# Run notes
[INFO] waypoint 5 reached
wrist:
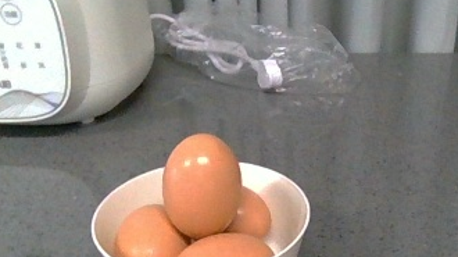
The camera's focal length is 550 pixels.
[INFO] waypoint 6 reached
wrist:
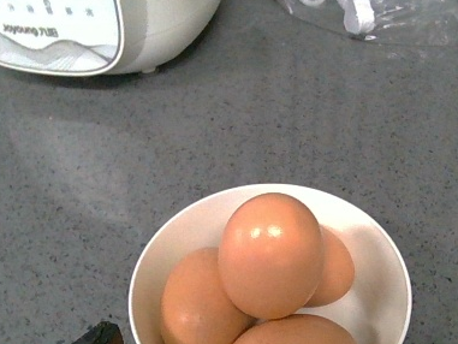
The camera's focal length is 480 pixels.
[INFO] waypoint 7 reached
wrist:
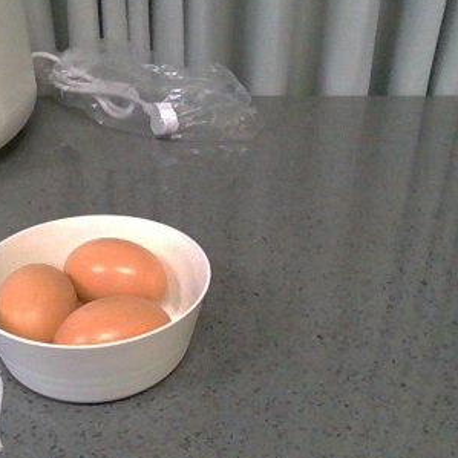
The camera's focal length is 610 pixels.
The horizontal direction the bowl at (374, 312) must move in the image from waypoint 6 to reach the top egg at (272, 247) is left.
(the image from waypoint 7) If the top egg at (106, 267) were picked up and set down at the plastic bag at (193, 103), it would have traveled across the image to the right.
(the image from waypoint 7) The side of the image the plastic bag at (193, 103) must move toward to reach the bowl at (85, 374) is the left.
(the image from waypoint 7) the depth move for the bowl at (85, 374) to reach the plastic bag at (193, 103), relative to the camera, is farther
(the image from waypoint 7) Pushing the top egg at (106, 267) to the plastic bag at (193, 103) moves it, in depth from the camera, farther
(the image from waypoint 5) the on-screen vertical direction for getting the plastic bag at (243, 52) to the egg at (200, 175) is down
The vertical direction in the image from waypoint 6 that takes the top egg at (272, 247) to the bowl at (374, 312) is down.
